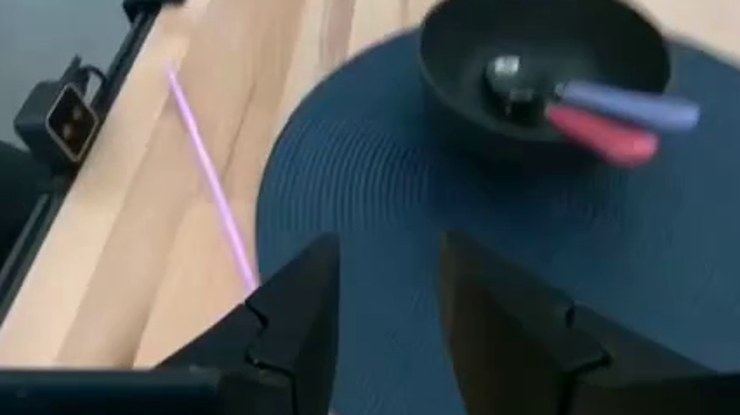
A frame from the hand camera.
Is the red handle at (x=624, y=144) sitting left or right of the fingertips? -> Right, judging by the image.
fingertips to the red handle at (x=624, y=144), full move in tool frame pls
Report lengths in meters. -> Measured from the fingertips in the end effector's frame, the red handle at (x=624, y=144) lies 0.117 m right, 0.025 m down and 0.136 m forward.
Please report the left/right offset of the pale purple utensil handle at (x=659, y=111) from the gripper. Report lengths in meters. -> My estimate is 0.150 m right.
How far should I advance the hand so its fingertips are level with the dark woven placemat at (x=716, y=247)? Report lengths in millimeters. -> 188 mm more.
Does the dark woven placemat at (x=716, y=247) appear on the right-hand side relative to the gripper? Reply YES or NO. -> YES.
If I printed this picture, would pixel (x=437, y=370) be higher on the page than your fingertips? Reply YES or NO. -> NO.
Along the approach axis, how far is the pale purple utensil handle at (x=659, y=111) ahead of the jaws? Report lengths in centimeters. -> Looks like 16.9 cm.
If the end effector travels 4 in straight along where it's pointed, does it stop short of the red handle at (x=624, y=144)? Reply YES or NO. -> YES.
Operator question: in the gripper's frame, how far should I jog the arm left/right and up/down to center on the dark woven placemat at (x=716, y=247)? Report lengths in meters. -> Move the gripper 0.211 m right and 0.106 m down.
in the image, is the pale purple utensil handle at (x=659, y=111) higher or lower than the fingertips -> The pale purple utensil handle at (x=659, y=111) is higher in the image.
